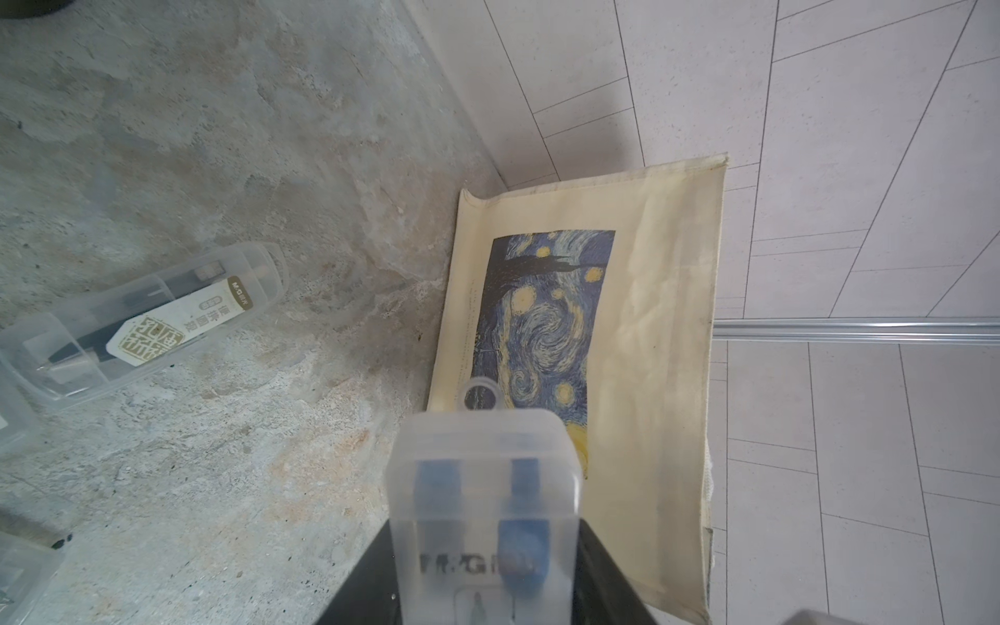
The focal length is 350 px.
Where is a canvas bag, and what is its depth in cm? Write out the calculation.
Pixel: (581, 298)
Edges: (433, 378), (706, 389)
Size in the image = √((706 - 433)² + (389 - 378)²) = 273 px
Real size ≈ 26.0 cm
Depth = focal length × real size / size in the image = 350 × 26.0 / 273 = 33.3 cm
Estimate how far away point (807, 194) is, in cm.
46.4
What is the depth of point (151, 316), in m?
0.19
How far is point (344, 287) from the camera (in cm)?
30.6
